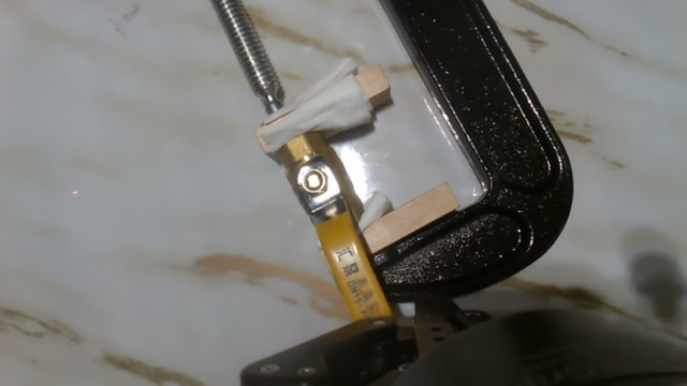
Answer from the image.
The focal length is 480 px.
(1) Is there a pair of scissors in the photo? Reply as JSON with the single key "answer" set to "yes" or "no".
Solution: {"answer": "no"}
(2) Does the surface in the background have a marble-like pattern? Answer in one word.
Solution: Yes
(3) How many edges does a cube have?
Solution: Twelve edges
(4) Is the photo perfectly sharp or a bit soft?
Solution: A bit soft
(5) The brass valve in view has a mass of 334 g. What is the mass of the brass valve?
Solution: The brass valve has a mass of 334 g.
(6) Say the depth of point <369, 222>. (Unit: centimeters) Digits only.
Solution: 23.1
